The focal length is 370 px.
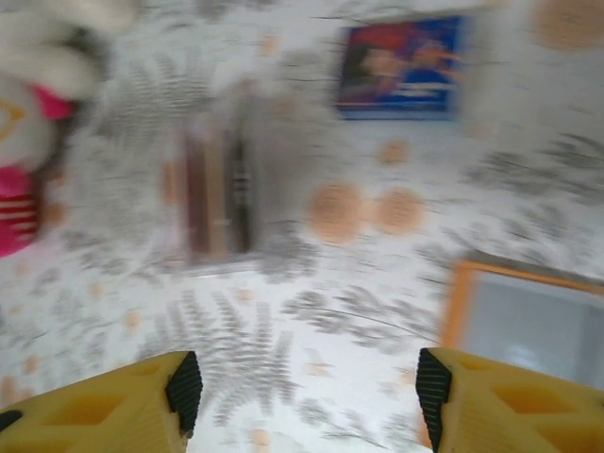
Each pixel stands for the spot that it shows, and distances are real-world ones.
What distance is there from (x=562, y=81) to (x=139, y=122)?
0.330 meters

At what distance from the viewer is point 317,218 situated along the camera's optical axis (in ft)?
0.826

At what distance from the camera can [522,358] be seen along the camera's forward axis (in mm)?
183

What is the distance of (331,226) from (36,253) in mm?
355

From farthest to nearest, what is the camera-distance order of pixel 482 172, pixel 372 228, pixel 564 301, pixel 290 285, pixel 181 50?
pixel 181 50
pixel 290 285
pixel 372 228
pixel 482 172
pixel 564 301

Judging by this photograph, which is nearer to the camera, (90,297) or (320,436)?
(320,436)

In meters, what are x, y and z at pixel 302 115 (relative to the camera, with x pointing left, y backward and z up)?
(0.002, -0.264, 0.079)

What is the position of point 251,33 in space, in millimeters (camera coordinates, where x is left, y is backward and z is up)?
(42, -292, 153)

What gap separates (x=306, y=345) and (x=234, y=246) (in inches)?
3.25

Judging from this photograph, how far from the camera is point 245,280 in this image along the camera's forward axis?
0.274 metres

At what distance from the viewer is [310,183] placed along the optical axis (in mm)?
257

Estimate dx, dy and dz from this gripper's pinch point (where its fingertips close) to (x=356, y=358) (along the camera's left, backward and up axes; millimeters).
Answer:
(-31, -138, -47)

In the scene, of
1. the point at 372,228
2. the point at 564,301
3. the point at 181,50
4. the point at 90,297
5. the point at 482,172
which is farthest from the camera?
the point at 90,297

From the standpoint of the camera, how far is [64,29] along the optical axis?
1.159 feet

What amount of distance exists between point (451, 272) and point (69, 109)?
40.5 cm

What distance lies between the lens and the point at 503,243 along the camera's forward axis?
0.200 meters

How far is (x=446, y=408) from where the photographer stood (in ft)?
0.252

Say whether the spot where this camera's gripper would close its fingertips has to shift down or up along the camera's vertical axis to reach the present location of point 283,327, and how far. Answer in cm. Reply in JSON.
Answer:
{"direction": "down", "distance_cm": 3.5}

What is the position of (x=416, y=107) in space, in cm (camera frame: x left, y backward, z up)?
(-6.1, -20.1, 6.5)

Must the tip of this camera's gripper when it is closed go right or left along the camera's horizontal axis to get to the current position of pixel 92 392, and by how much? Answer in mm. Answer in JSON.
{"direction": "left", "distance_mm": 42}

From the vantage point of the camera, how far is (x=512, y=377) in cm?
7.2

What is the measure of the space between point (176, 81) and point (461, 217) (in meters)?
0.265

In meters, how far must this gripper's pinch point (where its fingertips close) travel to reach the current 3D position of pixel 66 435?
0.053

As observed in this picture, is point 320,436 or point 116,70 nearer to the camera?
point 320,436

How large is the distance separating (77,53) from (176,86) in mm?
134

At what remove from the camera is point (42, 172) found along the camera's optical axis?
0.412m

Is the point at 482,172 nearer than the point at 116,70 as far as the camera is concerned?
Yes
